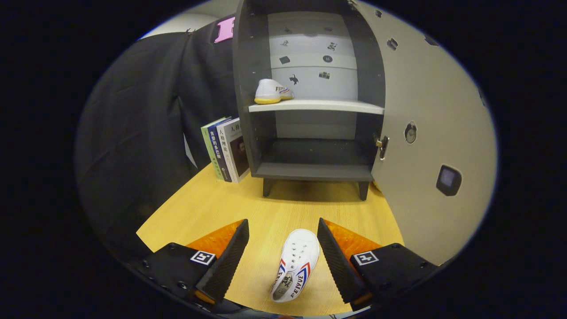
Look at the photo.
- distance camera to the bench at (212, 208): 9.2 inches
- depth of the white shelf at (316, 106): 6.3 inches
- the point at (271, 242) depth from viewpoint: 6.8 inches
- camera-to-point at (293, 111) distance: 12.0 inches
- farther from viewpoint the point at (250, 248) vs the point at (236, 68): the point at (250, 248)
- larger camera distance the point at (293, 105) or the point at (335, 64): the point at (335, 64)
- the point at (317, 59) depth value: 8.6 inches
